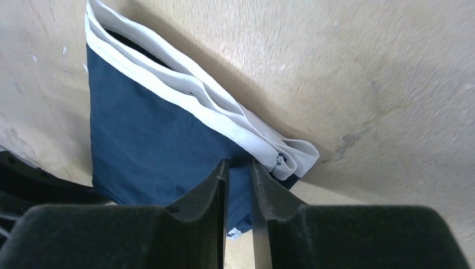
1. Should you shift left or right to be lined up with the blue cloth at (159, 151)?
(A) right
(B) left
(B) left
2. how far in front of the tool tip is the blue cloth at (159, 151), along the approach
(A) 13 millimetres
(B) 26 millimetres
(B) 26 millimetres
